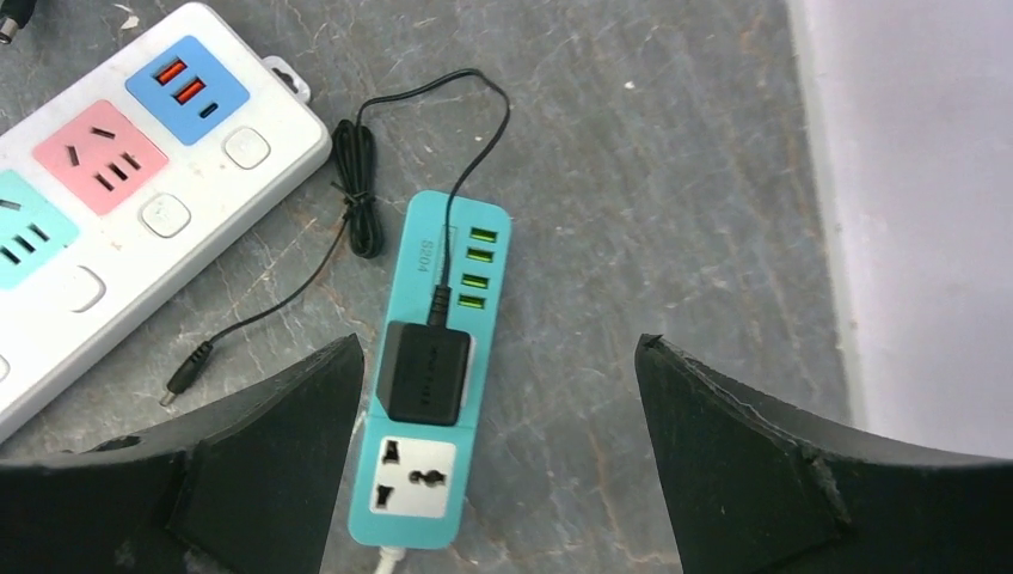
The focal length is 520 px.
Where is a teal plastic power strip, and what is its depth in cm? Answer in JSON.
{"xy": [406, 513], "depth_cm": 22.6}
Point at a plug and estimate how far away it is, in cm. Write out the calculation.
Pixel: (427, 349)
Edges: (415, 422), (430, 325)
Span in pixels = sqrt((430 - 415)^2 + (422 - 325)^2) = 98 px
Real span: about 3.4 cm
Depth = focal length * real span / span in pixels = 520 * 3.4 / 98 = 18.0 cm
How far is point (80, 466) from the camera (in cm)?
5.3
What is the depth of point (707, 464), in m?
0.099
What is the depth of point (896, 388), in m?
0.330
